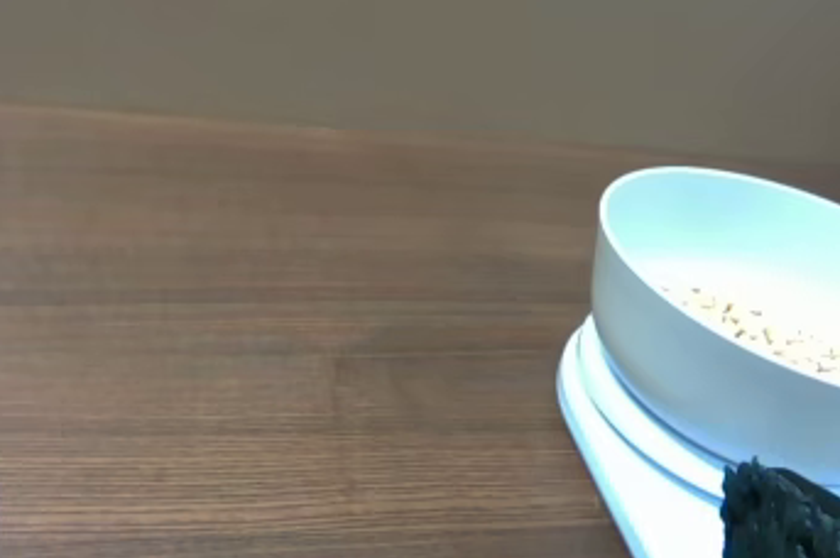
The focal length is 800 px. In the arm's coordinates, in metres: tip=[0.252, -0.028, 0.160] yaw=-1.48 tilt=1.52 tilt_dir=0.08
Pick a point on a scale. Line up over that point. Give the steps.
Scale: at (655, 473)
Spot straight below the gripper: below the picture
Error right in the picture: about 0.133 m
Error up in the picture: about 0.160 m
Picture right, in the arm's axes = (cos(yaw), sin(yaw)) = (cos(-1.48), sin(-1.48)) = (0.091, -0.996)
Picture up, in the arm's axes = (-sin(yaw), cos(yaw)) = (0.996, 0.091)
Move = error right * picture right + error up * picture up = 0.133 * (0.091, -0.996) + 0.160 * (0.996, 0.091) = (0.171, -0.118) m
Goal = tip + move = (0.252, -0.028) + (0.171, -0.118) = (0.423, -0.146) m
Distance to move = sqrt(0.171^2 + (-0.118)^2) = 0.208 m
Lined up before the move (within 0.02 m)? 0.208 >= 0.02, so no
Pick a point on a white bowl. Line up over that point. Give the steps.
White bowl: at (708, 228)
Spot straight below the gripper: below the picture
Error right in the picture: about 0.182 m
Error up in the picture: about 0.282 m
Picture right, in the arm's axes = (cos(yaw), sin(yaw)) = (cos(-1.48), sin(-1.48)) = (0.091, -0.996)
Picture up, in the arm's axes = (-sin(yaw), cos(yaw)) = (0.996, 0.091)
Move = error right * picture right + error up * picture up = 0.182 * (0.091, -0.996) + 0.282 * (0.996, 0.091) = (0.297, -0.156) m
Goal = tip + move = (0.252, -0.028) + (0.297, -0.156) = (0.549, -0.184) m
Distance to move = sqrt(0.297^2 + (-0.156)^2) = 0.335 m
Lined up before the move (within 0.02 m)? 0.335 >= 0.02, so no
